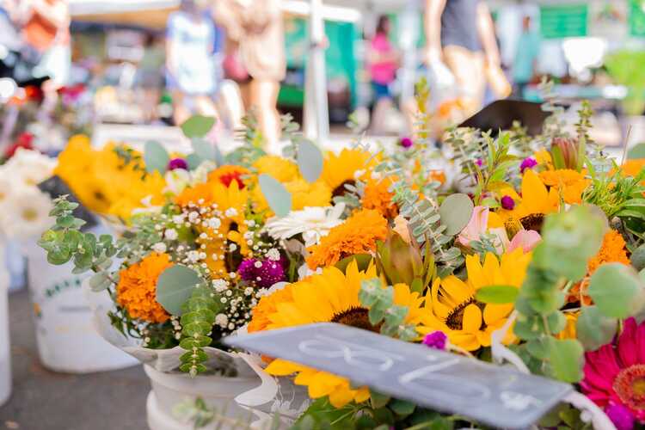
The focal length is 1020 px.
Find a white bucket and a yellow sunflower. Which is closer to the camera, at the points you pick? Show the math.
White bucket: pixel (68, 319), depth ≈ 205.5 cm
Yellow sunflower: pixel (327, 308), depth ≈ 93.6 cm
Depths: 93.6 < 205.5
Closer to the camera: yellow sunflower
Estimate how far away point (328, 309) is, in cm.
93.6
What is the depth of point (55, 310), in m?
2.049
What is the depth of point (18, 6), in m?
3.039
